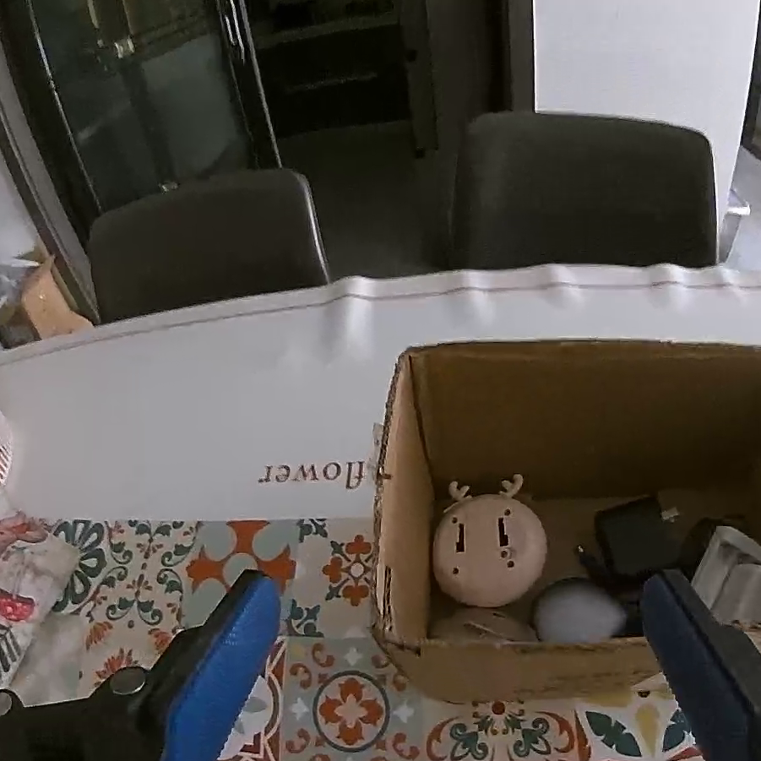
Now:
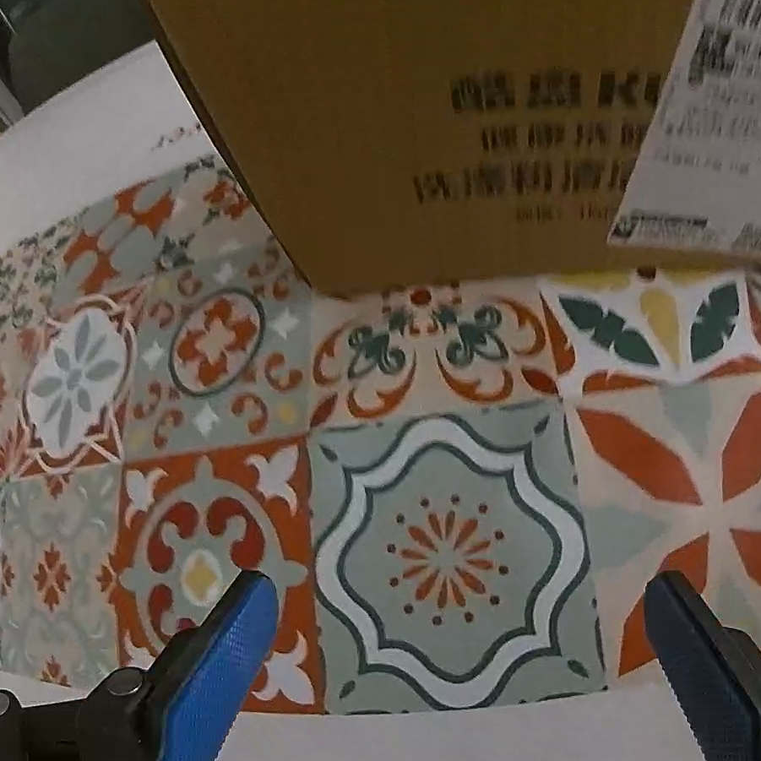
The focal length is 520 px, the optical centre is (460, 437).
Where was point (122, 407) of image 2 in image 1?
[274, 738]
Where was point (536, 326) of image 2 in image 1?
[570, 733]
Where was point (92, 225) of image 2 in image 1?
[212, 548]
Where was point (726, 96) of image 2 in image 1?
hidden
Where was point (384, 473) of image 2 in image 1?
out of view
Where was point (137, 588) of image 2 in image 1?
out of view
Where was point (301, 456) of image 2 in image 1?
out of view
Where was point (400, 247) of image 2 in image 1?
[494, 696]
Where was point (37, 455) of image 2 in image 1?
hidden
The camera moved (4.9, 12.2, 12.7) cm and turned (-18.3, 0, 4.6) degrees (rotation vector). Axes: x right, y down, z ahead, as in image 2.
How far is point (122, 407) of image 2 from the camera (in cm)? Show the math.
Same point in image 1: (274, 738)
Lens distortion: too large to triangulate
Estimated depth ~ 20.5 cm
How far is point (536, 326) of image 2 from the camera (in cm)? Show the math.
Same point in image 1: (570, 733)
Lens distortion: too large to triangulate
Estimated depth ~ 19.4 cm
